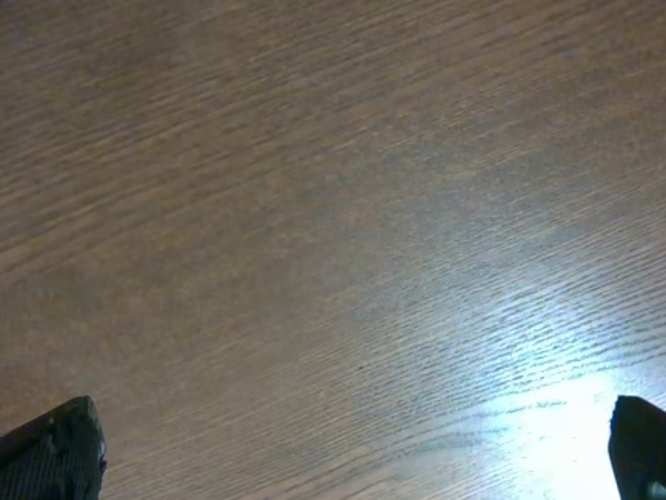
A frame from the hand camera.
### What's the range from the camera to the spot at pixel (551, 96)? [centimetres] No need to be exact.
23

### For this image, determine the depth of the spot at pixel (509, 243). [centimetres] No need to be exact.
24

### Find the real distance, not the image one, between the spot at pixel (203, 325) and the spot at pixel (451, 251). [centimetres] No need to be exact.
12

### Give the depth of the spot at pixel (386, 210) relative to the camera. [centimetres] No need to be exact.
23

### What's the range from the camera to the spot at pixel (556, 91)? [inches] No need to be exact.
9

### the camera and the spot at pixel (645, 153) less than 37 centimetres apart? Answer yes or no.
yes

